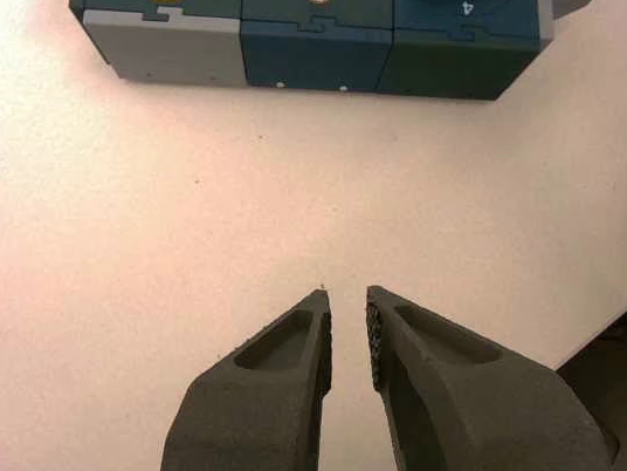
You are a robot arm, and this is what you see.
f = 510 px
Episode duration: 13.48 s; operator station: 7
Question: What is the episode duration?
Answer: 13.48 s

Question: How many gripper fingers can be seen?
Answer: Two

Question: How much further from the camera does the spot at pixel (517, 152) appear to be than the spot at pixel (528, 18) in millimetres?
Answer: About 77 mm.

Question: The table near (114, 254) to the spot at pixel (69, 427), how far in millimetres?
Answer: About 124 mm.

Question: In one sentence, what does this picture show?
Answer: It shows a gripper held above a pale tabletop, with a multi-coloured boxy object partly in view at the far side.

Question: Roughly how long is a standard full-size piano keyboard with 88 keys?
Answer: About 1.2 metres

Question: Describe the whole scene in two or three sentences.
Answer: Two dark gripper fingers reach in from the bottom over a pale, mostly bare surface. At the top edge is part of a boxy object with grey, dark blue and dark green sections. A darker area lies beyond the surface's edge at the lower right.

